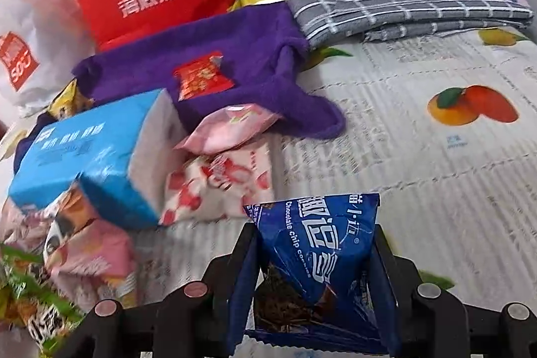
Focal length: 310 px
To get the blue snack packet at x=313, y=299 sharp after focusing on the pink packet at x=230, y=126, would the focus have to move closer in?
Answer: yes
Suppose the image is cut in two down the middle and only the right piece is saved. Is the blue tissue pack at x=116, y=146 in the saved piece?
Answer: no
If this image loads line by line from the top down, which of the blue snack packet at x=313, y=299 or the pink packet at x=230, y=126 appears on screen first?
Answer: the pink packet
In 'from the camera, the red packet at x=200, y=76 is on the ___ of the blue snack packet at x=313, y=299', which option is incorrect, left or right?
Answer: right
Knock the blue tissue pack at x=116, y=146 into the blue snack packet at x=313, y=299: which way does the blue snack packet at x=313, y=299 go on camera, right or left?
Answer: right
